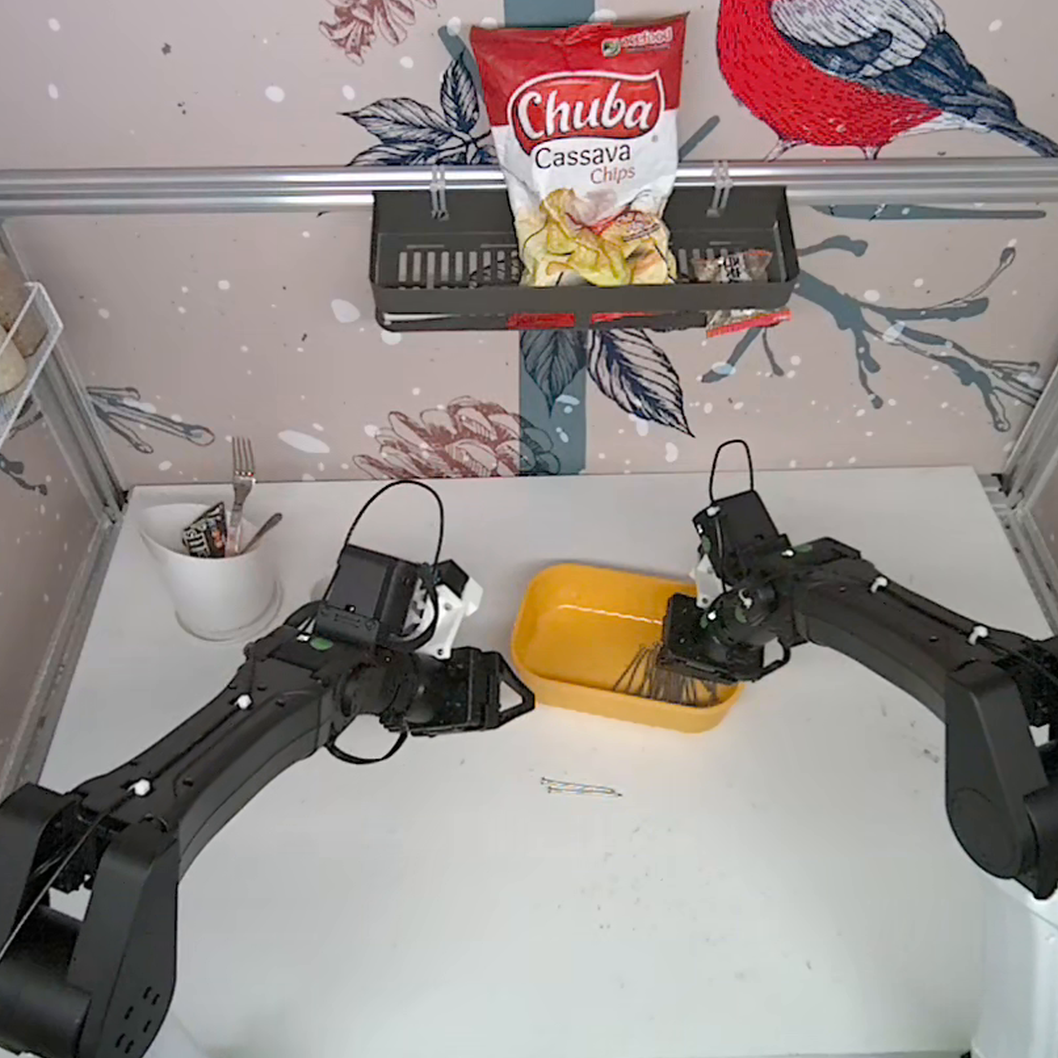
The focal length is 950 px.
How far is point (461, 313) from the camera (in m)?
0.928
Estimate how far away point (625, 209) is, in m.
0.876
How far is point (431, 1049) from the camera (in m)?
0.818
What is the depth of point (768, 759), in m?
0.997
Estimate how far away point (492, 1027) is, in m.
0.834
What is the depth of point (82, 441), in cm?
118.2
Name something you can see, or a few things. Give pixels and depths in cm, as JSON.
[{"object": "metal fork", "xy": [239, 452], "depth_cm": 107.3}, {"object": "red Chuba chips bag", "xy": [593, 187], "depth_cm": 85.2}, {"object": "white utensil holder cup", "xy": [217, 593], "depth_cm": 101.9}]
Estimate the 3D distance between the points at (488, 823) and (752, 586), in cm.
36.4
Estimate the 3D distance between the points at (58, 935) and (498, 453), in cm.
86.5
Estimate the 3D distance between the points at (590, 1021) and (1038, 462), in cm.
90.2
